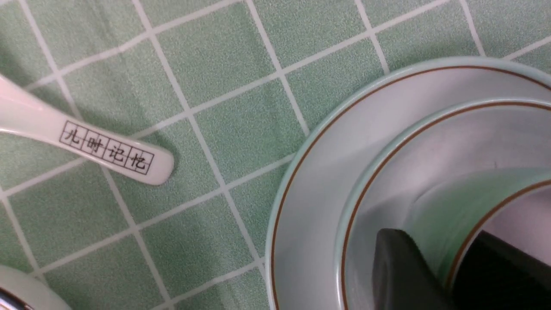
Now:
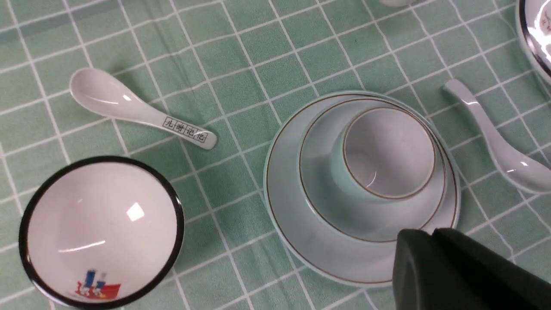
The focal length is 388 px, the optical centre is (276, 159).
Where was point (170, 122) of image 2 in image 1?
[74, 133]
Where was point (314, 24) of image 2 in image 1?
out of view
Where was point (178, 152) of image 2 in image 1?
[99, 189]
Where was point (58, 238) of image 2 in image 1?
out of view
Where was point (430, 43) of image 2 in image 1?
out of view
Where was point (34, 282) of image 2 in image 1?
out of view
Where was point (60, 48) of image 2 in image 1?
out of view
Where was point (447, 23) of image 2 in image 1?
out of view
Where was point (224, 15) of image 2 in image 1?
out of view
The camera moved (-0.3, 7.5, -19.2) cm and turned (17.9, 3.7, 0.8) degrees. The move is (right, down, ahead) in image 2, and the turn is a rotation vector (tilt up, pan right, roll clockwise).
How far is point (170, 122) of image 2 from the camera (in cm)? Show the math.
Same point in image 1: (74, 133)
Lens distortion: small
With the camera's turn undone = (74, 133) rotated by (-17.9, -3.7, -0.8) degrees = (35, 261)
Shift in y = 261 - 122 = 139 px
Pixels from centre = 261 - 159 = 102 px
Depth = (focal length * move down - pixels from centre * move ahead) / shift = (388 * 7.5 - 102 * (-19.2)) / 139 = (2910 - (-1958.4)) / 139 = 4868.4 / 139 = 35.0 cm
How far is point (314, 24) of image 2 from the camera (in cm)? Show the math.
Same point in image 1: out of view, so can't triangulate
Estimated depth: about 40.7 cm
